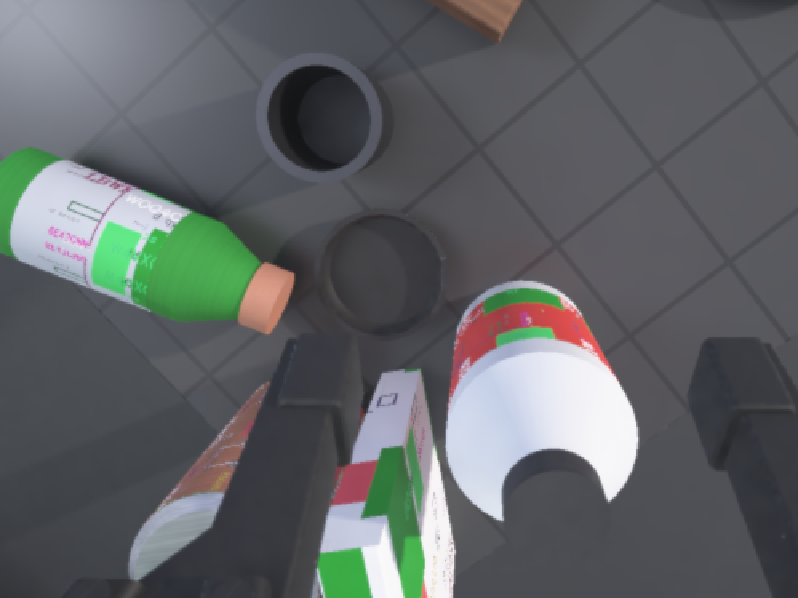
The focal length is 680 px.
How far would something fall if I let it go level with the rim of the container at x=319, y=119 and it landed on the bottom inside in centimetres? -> 4.4
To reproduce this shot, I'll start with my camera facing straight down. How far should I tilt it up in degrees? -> 16
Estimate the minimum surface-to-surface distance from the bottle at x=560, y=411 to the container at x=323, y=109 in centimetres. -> 8.0
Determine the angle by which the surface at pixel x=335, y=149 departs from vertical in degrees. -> 90
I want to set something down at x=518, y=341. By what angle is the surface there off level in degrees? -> 90
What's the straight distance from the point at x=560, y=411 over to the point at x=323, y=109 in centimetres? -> 18.1
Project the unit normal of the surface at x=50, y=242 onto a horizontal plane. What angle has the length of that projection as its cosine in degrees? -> 82
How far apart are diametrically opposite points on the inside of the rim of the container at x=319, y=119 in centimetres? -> 4.1
